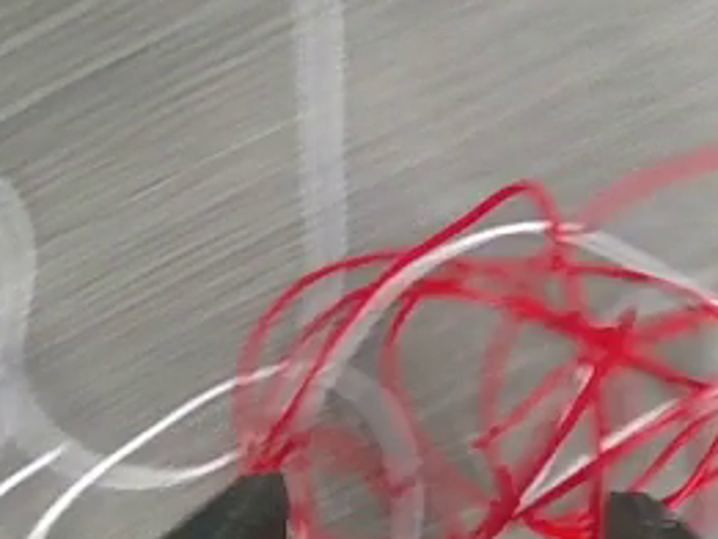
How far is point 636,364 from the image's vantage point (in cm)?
24.4

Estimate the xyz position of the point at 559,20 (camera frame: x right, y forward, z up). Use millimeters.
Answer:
(47, 254, 57)

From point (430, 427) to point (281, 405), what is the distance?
35 millimetres

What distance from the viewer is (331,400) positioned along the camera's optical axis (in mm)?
252

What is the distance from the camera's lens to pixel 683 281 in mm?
244

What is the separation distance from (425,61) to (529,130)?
2.9 centimetres

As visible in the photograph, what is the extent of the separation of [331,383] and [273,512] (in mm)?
116

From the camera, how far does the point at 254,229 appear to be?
0.848 feet

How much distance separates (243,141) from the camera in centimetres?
26.1

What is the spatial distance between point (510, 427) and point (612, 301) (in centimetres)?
3.8

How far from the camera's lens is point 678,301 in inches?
9.61

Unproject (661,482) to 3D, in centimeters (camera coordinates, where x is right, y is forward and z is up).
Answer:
(7.0, 24.1, -4.9)

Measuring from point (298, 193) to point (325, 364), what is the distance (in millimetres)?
40

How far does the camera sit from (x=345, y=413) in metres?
0.251

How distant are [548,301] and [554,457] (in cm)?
3.6

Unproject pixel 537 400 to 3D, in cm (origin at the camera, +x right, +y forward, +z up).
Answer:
(4.2, 24.6, -3.0)

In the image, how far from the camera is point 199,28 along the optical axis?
26.4 cm

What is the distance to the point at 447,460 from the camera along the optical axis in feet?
0.811
